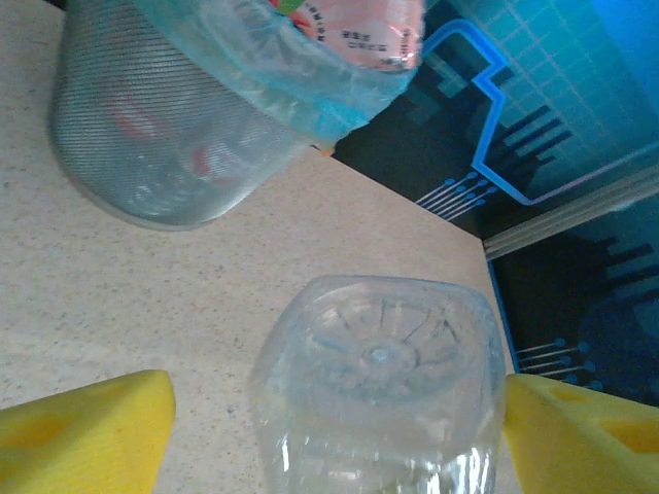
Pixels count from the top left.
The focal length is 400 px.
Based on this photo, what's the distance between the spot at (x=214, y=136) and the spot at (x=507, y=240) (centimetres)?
81.9 centimetres.
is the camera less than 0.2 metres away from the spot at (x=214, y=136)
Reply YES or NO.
NO.
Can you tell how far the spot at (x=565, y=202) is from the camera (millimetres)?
855 millimetres.
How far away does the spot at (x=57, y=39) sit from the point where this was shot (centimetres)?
43.9 centimetres.
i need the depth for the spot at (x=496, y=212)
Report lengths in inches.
34.7 inches.
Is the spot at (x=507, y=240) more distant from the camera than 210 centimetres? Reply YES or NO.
NO.
